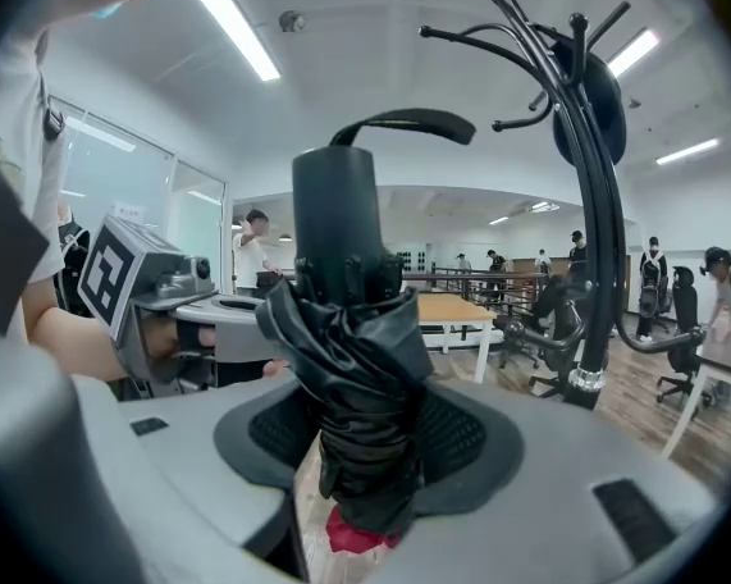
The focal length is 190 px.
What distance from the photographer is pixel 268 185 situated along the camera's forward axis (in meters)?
2.43

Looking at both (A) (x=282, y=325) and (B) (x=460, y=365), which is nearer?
(A) (x=282, y=325)

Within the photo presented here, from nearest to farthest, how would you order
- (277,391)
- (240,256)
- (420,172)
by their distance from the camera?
(277,391), (240,256), (420,172)

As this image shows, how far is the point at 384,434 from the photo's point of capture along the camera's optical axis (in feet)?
0.28

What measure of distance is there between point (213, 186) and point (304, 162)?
130.62 inches

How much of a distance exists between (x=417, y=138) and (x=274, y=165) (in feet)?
6.87

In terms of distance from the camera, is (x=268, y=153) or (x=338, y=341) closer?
(x=338, y=341)

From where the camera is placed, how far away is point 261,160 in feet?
7.59

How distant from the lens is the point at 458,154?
7.065 feet

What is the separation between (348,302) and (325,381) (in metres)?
0.03

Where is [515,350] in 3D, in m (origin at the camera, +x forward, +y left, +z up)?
(2.090, -1.916, -0.781)

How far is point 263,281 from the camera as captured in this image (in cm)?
185.0

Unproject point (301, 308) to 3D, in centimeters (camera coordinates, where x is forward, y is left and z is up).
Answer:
(7.8, 2.6, -0.7)

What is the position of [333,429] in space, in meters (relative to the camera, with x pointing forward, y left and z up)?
(0.087, 0.016, -0.070)

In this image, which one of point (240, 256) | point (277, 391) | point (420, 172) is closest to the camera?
point (277, 391)

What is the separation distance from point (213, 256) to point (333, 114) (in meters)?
2.62

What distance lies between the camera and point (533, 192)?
2.18 metres

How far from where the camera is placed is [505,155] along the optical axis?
2103 mm

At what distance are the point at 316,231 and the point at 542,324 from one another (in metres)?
2.01

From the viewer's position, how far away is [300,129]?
2.11 m

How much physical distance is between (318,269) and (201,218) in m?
3.12

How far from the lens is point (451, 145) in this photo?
2.12 meters

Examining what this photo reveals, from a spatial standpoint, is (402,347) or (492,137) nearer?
(402,347)
